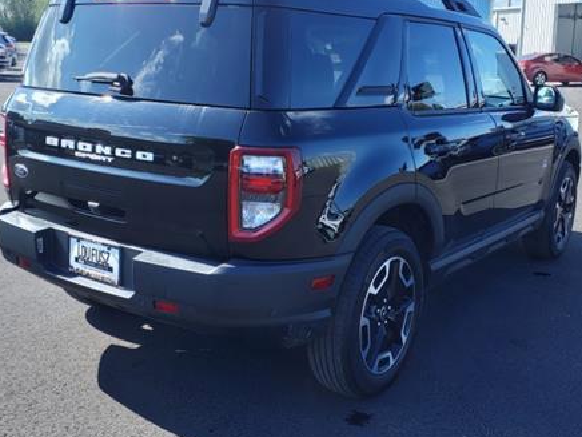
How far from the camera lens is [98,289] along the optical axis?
3.27 m

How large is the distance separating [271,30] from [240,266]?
3.27 feet

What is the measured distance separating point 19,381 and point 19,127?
132cm

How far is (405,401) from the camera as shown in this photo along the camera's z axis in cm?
366

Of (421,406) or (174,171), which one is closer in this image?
(174,171)

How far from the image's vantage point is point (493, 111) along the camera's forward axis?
465 cm

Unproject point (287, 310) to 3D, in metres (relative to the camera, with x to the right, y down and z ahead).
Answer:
(-0.01, 0.39, 3.01)

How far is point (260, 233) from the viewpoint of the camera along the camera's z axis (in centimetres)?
292

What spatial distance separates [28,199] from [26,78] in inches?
25.9

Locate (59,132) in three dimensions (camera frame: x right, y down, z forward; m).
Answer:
(-1.12, -0.41, 3.42)

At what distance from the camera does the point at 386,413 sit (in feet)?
11.6

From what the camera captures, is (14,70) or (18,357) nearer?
(18,357)

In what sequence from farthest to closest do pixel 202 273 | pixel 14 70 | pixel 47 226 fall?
pixel 14 70 > pixel 47 226 > pixel 202 273

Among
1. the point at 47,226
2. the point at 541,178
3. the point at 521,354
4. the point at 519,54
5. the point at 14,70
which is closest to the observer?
the point at 47,226

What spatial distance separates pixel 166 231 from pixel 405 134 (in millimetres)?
1317

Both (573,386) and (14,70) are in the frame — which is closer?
(573,386)

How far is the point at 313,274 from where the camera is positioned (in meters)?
3.05

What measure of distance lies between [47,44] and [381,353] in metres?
2.37

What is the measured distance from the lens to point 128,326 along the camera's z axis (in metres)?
4.42

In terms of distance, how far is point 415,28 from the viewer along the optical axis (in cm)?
389

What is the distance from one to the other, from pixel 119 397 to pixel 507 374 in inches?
82.1

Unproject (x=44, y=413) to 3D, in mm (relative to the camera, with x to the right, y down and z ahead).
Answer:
(-1177, 931, 3404)

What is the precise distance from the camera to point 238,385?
3.76 metres
